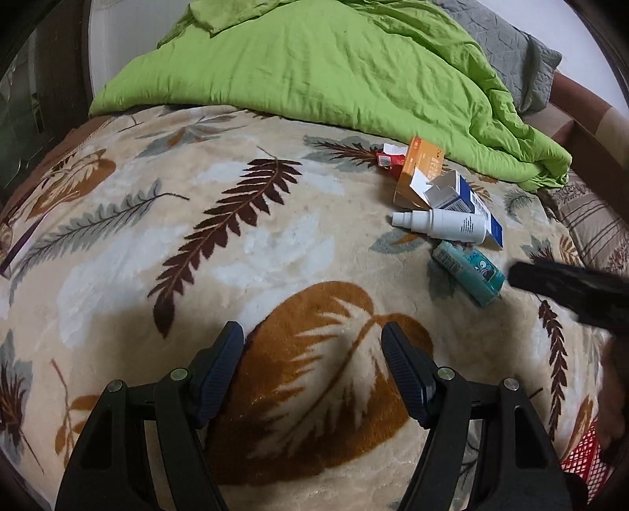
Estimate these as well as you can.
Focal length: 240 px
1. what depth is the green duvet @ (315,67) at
Approx. 13.5 in.
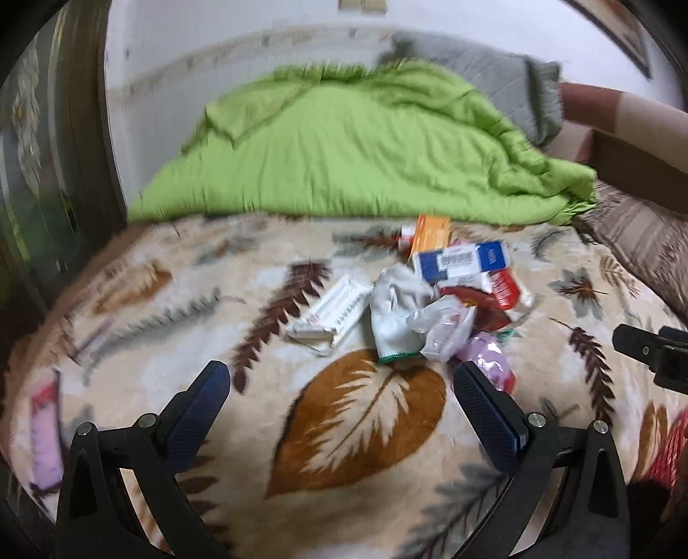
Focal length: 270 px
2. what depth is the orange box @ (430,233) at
Approx. 13.6 in.
